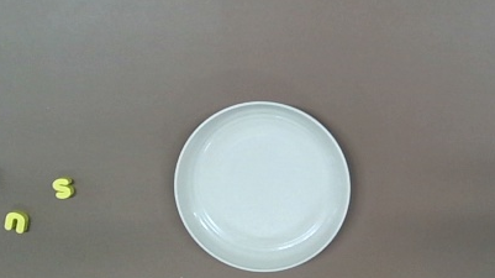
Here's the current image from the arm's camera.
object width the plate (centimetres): 19.9
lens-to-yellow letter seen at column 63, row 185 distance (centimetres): 56.0
